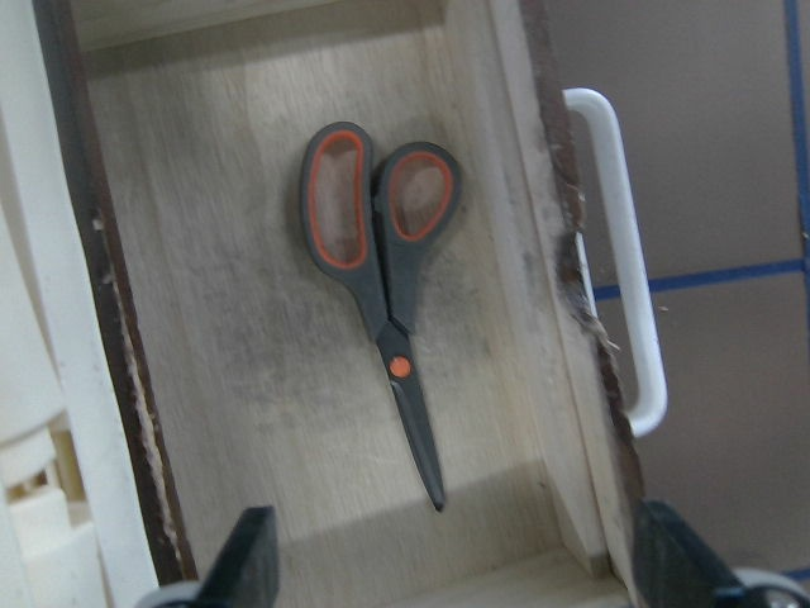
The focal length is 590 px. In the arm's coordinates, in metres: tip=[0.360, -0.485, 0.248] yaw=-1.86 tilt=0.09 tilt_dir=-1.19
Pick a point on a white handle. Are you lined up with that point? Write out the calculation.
White handle: at (586, 101)
Where the gripper would land: (415, 408)
Gap right in the image ≈ 0.076 m
Gap up in the image ≈ 0.141 m
Image right, in the arm's axes = (cos(yaw), sin(yaw)) = (cos(-1.86), sin(-1.86)) = (-0.285, -0.958)
Image up, in the arm's axes = (-sin(yaw), cos(yaw)) = (0.958, -0.285)
Move = gap right × image right + gap up × image up = 0.076 × (-0.285, -0.958) + 0.141 × (0.958, -0.285) = (0.113, -0.113) m
Target = tip + move = (0.360, -0.485) + (0.113, -0.113) = (0.473, -0.598) m
Distance to move = √(0.113² + (-0.113)²) = 0.160 m
Lined up (within 0.02 m)? 0.160 ≥ 0.02, so no
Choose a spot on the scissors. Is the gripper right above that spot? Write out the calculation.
Scissors: at (389, 221)
Where the gripper would land: (415, 408)
Gap right in the image ≈ -0.011 m
Gap up in the image ≈ 0.093 m
Image right, in the arm's axes = (cos(yaw), sin(yaw)) = (cos(-1.86), sin(-1.86)) = (-0.285, -0.958)
Image up, in the arm's axes = (-sin(yaw), cos(yaw)) = (0.958, -0.285)
Move = gap right × image right + gap up × image up = -0.011 × (-0.285, -0.958) + 0.093 × (0.958, -0.285) = (0.092, -0.016) m
Target = tip + move = (0.360, -0.485) + (0.092, -0.016) = (0.452, -0.501) m
Distance to move = √(0.092² + (-0.016)²) = 0.093 m
Lined up (within 0.02 m)? 0.093 ≥ 0.02, so no
